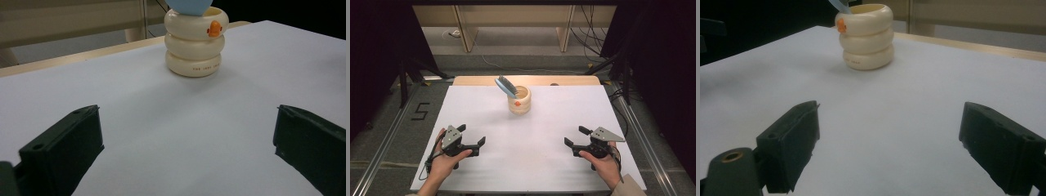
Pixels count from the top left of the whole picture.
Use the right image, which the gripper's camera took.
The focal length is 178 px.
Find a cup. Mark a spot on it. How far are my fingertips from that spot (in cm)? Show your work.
Where the fingertips would meet: pixel (886, 108), depth ~ 11.2 cm
Cup: pixel (866, 37), depth ~ 29.7 cm
Ahead = object depth - fingertip depth = 29.7 - 11.2 = 18.5 cm
Right of the fingertips ~ -2.0 cm
Down from the fingertips ~ -10.8 cm
Total distance = sqrt(ahead**2 + right**2 + down**2) = sqrt(18.5**2 + (-2.0)**2 + (-10.8)**2) = 21.5 cm
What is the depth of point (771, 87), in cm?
32.4
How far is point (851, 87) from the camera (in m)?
0.30
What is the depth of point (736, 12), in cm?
52.3
